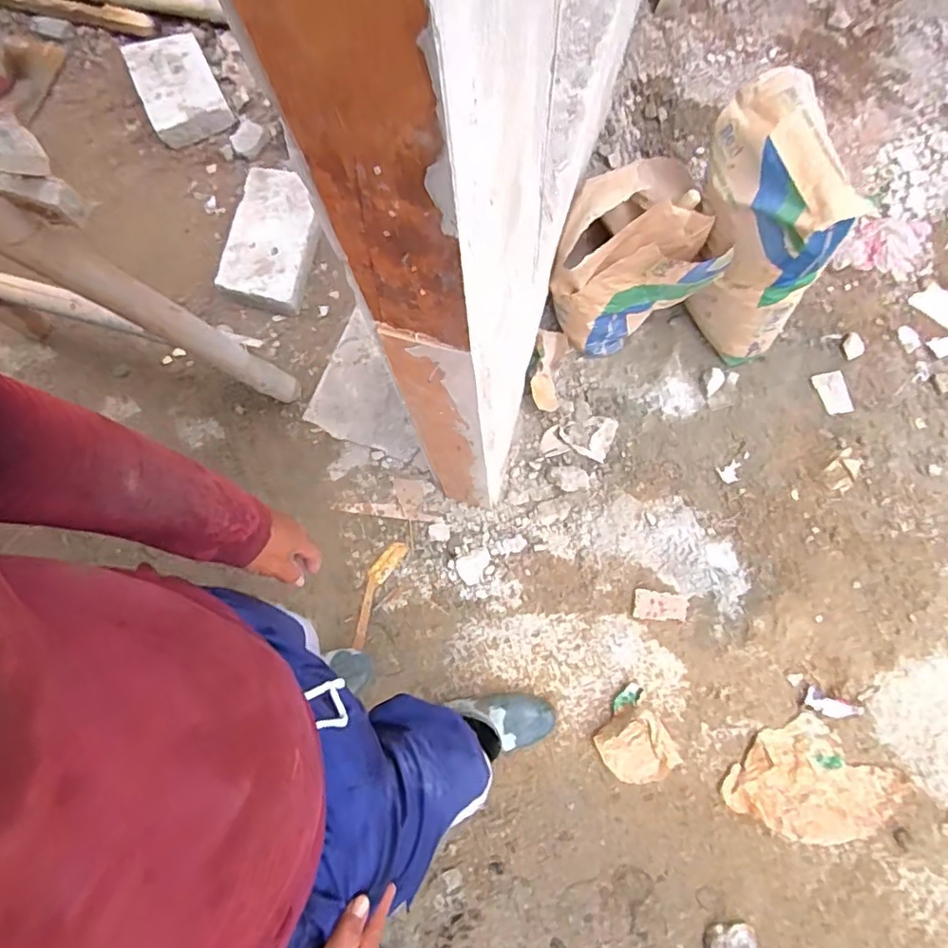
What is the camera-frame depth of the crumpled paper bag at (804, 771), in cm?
120.3
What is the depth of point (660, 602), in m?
1.254
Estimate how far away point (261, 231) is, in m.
1.438
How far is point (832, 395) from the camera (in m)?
1.431
